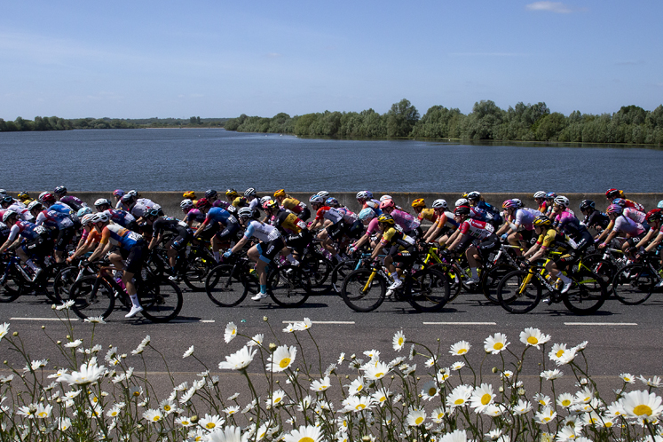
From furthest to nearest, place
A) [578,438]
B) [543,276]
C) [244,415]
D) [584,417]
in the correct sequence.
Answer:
1. [543,276]
2. [244,415]
3. [584,417]
4. [578,438]

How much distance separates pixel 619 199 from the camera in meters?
14.6

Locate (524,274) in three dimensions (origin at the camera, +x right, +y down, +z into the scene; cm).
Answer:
(339, 95, 1158)

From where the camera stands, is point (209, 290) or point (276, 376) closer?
point (276, 376)

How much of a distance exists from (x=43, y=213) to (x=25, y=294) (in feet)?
5.56

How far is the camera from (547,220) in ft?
36.9

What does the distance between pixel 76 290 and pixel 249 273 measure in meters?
3.12

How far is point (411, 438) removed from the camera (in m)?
2.84

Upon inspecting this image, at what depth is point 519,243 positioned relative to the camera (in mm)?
13494

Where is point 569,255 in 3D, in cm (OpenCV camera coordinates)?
(417, 61, 1158)

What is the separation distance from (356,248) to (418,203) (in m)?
2.23

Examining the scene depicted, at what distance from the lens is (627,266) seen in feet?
40.8

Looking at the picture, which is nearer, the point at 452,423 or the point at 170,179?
the point at 452,423

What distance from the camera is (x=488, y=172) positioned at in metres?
65.7

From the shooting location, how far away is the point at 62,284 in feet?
39.7

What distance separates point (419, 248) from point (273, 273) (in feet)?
9.10

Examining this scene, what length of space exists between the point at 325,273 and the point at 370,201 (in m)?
2.26

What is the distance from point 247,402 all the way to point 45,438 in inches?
132

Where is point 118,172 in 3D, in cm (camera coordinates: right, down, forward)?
(-2160, -484, 6728)

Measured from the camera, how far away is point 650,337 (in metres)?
9.66

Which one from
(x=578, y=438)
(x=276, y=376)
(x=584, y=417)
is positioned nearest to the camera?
(x=578, y=438)

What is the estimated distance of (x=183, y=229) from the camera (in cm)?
1357

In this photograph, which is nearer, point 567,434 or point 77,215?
point 567,434
